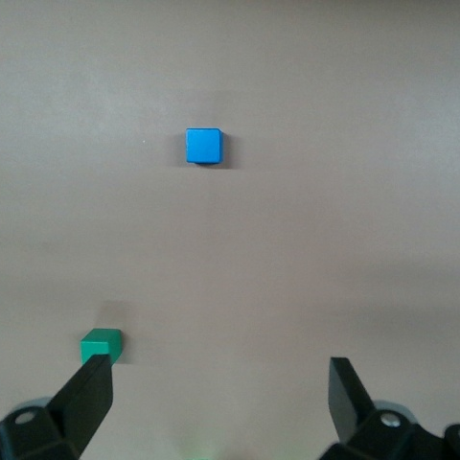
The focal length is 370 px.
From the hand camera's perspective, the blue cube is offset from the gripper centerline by 13.9 cm up.
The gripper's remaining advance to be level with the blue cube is 39.6 cm.
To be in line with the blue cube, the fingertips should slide 5.0 cm to the left.
